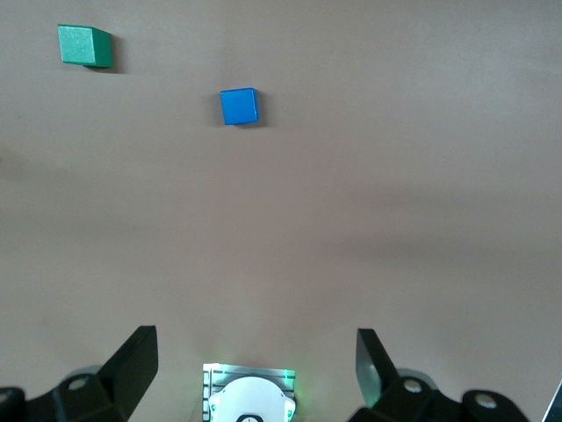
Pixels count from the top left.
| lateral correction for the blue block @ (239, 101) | Left. |
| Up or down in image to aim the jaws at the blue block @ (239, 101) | Up. |
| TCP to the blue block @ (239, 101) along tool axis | 36.4 cm. |
